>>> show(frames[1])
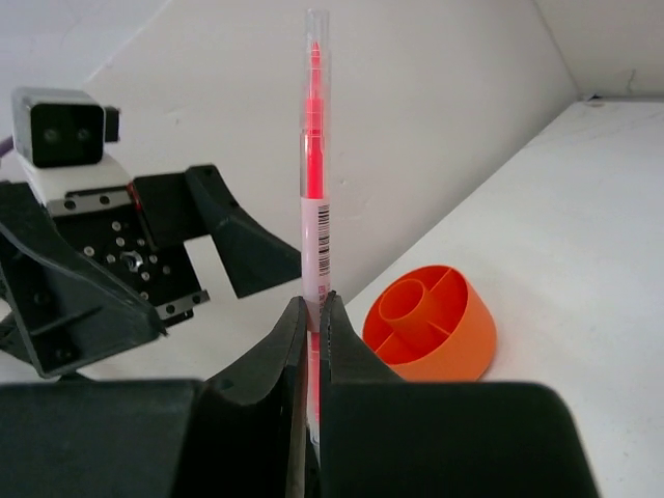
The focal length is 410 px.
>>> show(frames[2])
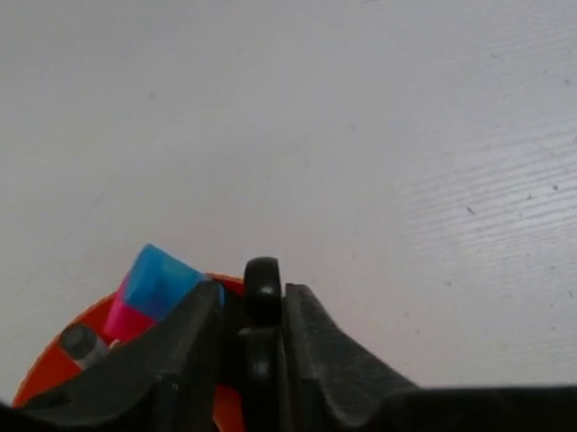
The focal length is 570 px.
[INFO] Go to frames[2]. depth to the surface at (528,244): 28.2 cm
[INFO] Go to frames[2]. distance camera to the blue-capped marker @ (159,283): 19.1 cm
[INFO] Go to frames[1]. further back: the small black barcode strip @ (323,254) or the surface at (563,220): the surface at (563,220)
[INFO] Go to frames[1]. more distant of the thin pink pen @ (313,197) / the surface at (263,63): the surface at (263,63)
